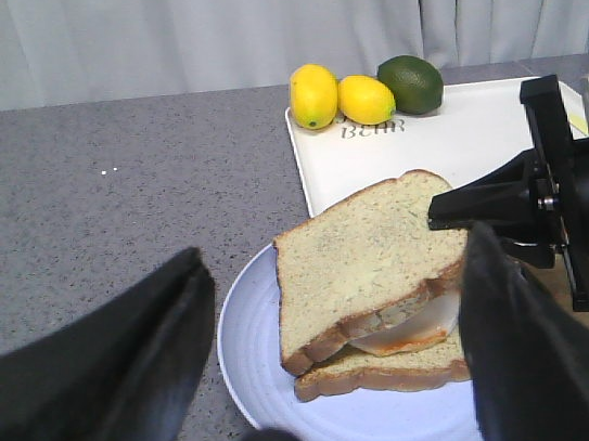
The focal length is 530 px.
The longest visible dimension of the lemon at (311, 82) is 3.1 inches.
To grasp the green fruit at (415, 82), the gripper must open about 2.3 inches.
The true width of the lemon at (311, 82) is 2.2 inches.
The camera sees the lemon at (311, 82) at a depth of 24.3 inches.
